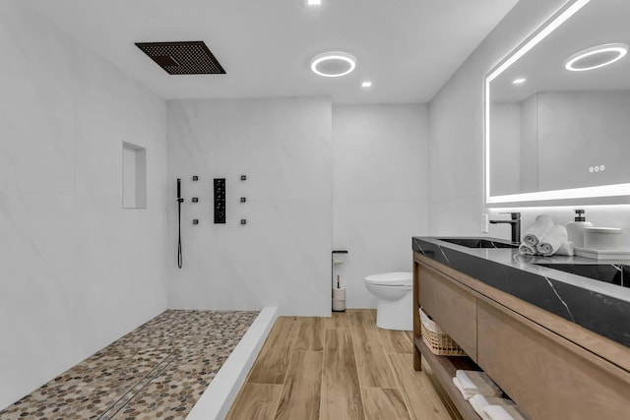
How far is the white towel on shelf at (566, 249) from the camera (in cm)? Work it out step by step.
Opposite edges: (555, 253), (574, 253)
Physical size ~ 7.7 cm
Apparent size = 574 - 555 = 19 px
Focal length ~ 330 px
Distance = focal length * physical size / apparent size = 330 * 7.7 / 19 = 133.7 cm
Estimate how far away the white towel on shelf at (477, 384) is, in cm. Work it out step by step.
Opposite edges: (452, 378), (502, 393)
Physical size ~ 23.0 cm
Apparent size = sqrt((502 - 452)**2 + (393 - 378)**2) = 52 px
Distance = focal length * physical size / apparent size = 330 * 23.0 / 52 = 146.0 cm
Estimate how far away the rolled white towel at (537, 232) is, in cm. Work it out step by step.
Opposite edges: (548, 215), (527, 246)
Physical size ~ 15.7 cm
Apparent size = sqrt((548 - 527)**2 + (246 - 215)**2) = 37 px
Distance = focal length * physical size / apparent size = 330 * 15.7 / 37 = 140.0 cm
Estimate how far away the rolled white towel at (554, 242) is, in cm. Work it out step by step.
Opposite edges: (539, 242), (569, 242)
Physical size ~ 12.2 cm
Apparent size = 569 - 539 = 30 px
Distance = focal length * physical size / apparent size = 330 * 12.2 / 30 = 134.2 cm
